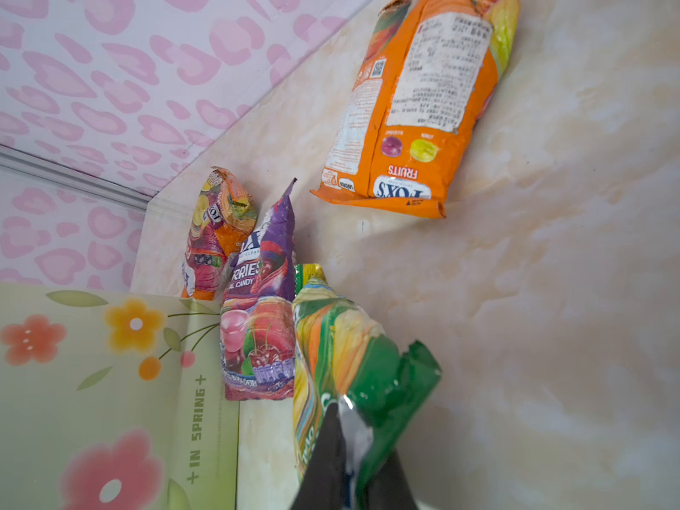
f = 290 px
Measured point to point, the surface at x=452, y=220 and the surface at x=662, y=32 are 0.118 m apart.
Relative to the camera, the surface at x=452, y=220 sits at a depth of 0.175 m.
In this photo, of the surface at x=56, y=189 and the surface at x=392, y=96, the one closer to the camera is the surface at x=392, y=96.
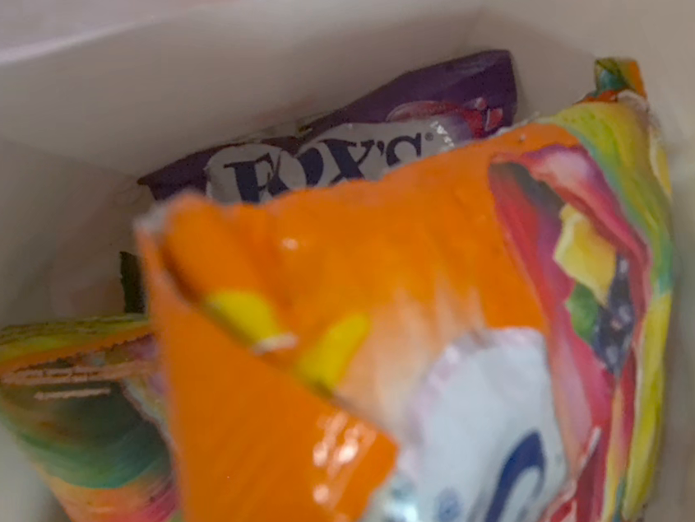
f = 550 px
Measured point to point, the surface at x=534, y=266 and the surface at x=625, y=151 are 0.036 m apart.
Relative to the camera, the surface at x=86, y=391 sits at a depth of 0.163 m.
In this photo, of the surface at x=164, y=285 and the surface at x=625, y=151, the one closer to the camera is the surface at x=164, y=285.
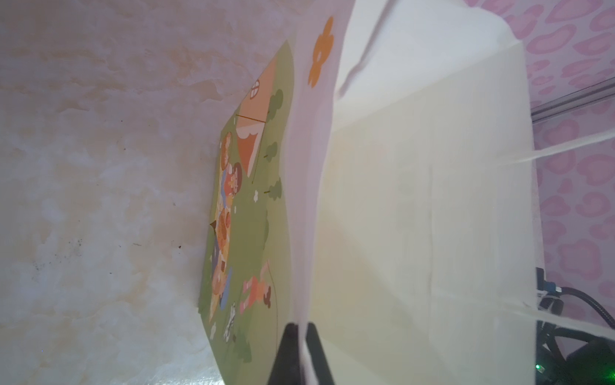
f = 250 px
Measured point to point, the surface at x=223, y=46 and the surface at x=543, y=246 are 0.923 m apart.
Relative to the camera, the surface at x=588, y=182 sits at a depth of 0.654 m.
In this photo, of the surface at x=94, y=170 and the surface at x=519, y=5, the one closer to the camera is the surface at x=94, y=170.
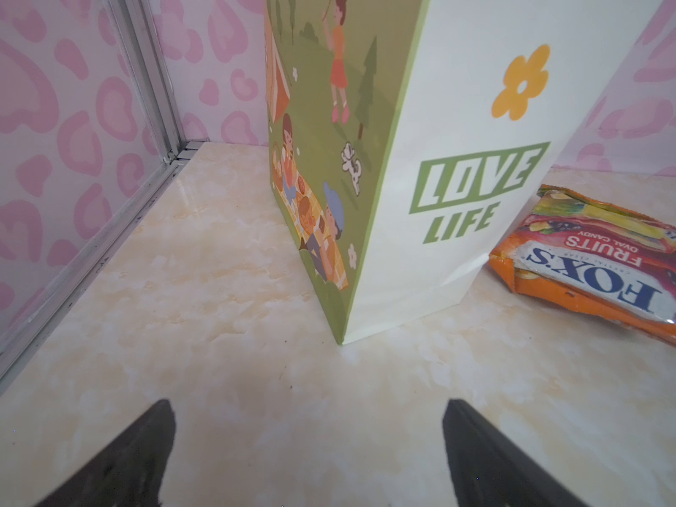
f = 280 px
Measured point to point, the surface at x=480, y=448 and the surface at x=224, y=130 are 0.439 m apart.
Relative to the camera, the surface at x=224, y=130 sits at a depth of 0.402 m.
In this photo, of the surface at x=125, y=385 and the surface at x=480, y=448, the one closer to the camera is the surface at x=480, y=448.
